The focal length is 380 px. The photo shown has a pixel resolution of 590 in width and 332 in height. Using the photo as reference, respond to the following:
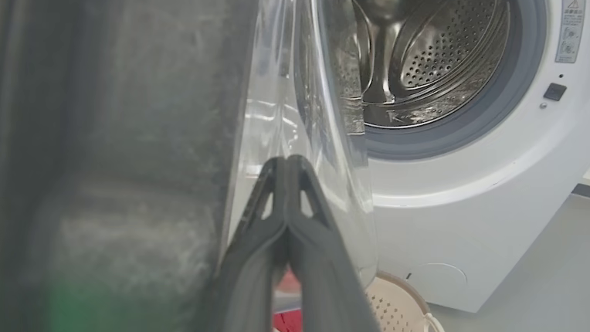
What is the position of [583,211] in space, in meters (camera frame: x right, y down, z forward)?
(0.890, 0.143, 1.141)

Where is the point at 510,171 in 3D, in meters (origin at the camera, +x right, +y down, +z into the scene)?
(0.317, 0.008, 0.549)

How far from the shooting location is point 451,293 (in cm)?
71.1

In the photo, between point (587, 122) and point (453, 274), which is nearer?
point (587, 122)

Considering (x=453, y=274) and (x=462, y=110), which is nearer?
(x=462, y=110)

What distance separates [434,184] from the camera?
0.595 meters

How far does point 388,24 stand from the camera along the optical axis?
826mm

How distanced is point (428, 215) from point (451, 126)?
0.152 m

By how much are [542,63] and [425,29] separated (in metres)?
0.392

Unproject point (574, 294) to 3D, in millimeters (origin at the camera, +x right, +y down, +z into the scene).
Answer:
(642, 297, 860)

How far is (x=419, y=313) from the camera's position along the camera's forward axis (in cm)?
57.7

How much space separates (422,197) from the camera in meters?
0.606

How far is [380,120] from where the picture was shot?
0.592 meters

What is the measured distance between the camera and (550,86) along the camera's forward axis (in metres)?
0.482

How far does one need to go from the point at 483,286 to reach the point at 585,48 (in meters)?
0.439

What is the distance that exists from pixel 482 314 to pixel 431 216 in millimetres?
318

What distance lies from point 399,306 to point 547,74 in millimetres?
402

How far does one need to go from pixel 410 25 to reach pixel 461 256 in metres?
0.500

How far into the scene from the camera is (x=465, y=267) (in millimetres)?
665

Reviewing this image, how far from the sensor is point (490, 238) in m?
0.621
